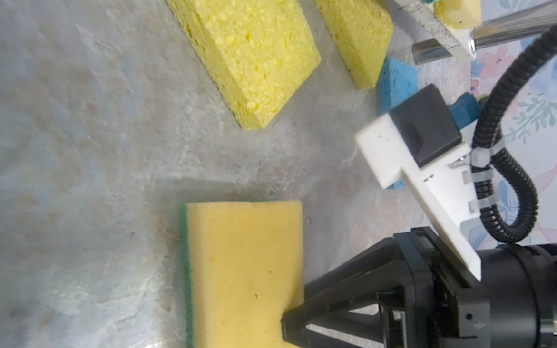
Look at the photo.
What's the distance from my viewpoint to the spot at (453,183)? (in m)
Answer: 0.141 m
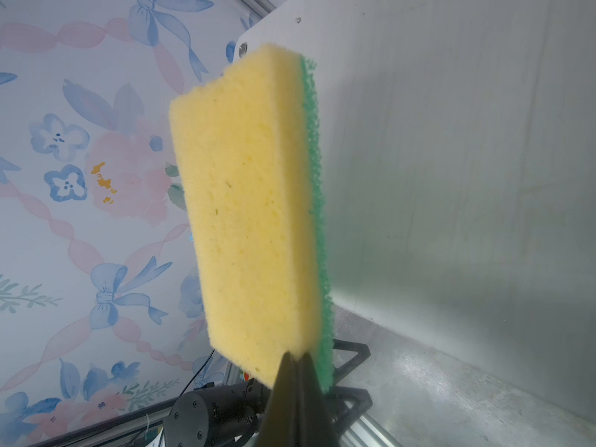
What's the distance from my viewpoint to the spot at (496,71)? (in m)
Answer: 0.092 m
